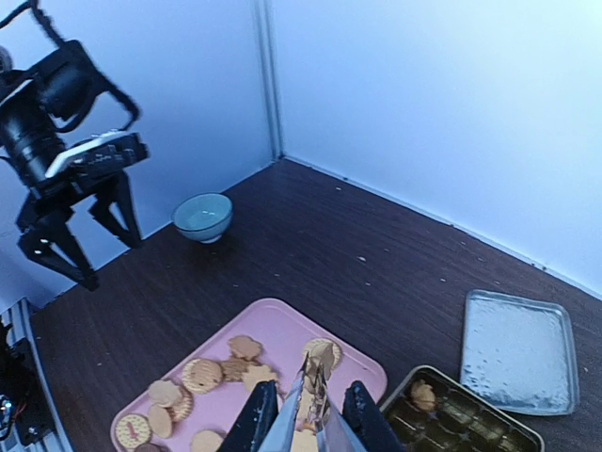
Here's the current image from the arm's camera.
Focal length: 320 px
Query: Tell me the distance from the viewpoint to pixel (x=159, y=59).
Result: 51.7 cm
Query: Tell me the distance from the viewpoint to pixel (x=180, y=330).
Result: 42.5 cm
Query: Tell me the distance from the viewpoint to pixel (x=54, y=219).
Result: 20.0 cm
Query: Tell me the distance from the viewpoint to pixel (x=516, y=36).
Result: 34.4 cm
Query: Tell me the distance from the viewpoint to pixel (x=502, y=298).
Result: 42.4 cm
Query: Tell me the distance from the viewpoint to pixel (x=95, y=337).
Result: 40.7 cm
